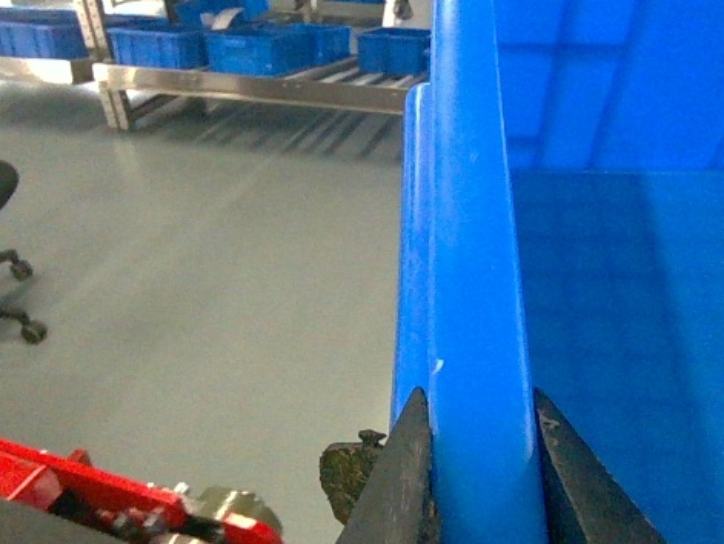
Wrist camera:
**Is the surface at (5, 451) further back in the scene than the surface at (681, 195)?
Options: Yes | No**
Yes

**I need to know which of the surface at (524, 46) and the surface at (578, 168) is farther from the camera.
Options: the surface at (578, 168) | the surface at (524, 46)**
the surface at (578, 168)

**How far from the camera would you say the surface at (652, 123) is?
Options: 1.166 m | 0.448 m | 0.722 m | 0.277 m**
0.277 m

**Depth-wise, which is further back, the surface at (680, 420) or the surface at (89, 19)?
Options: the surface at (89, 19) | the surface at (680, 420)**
the surface at (89, 19)

